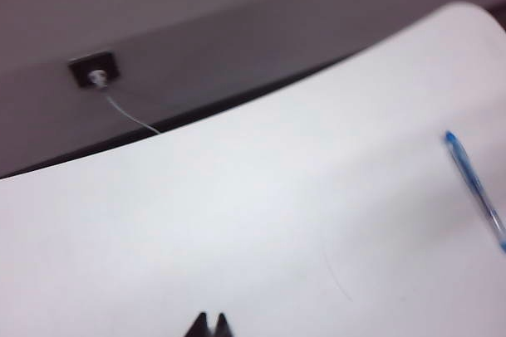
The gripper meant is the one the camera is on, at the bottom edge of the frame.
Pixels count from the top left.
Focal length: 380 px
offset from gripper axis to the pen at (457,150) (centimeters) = right: 25, then down: 11
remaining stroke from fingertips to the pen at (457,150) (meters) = 0.34
